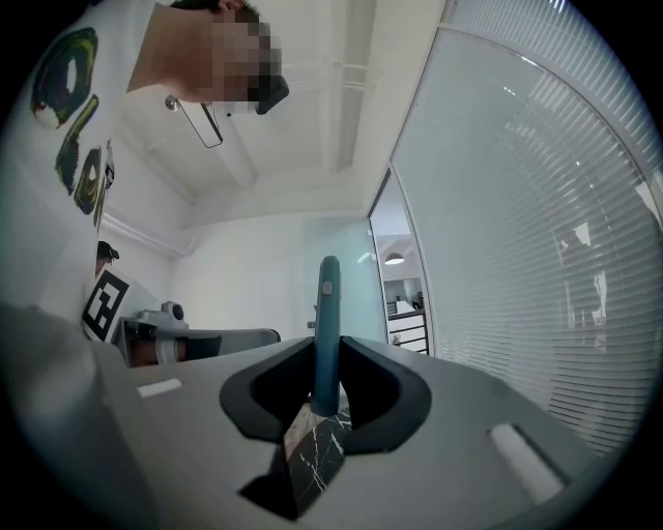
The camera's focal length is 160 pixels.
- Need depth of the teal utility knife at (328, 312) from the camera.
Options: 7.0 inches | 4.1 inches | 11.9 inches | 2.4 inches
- 4.1 inches
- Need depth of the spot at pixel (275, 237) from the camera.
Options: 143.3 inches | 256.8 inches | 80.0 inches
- 80.0 inches
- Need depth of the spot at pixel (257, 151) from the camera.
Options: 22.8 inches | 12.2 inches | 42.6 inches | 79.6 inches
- 79.6 inches
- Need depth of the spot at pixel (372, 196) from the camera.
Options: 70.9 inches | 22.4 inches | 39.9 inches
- 70.9 inches
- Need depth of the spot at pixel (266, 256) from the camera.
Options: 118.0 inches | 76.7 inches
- 76.7 inches
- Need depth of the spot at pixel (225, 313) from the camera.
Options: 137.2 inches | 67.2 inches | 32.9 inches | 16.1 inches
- 67.2 inches
